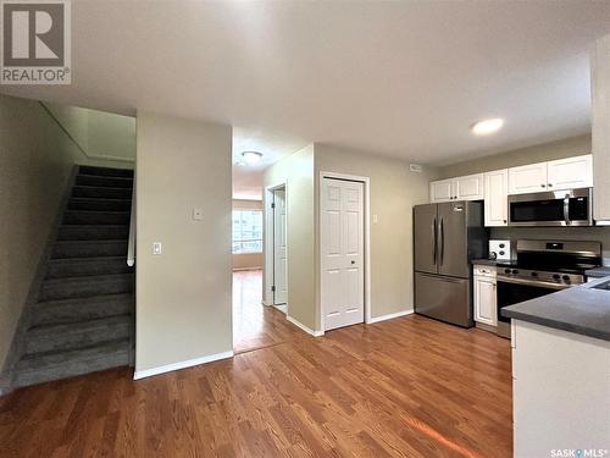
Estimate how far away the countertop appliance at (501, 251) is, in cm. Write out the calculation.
Edge pixels: (488, 250), (511, 250)
Physical span ≈ 32.7 cm
Span in pixels = 511 - 488 = 23 px
Focal length ≈ 260 px
Depth = focal length × physical span / span in pixels = 260 × 32.7 / 23 = 369.7 cm
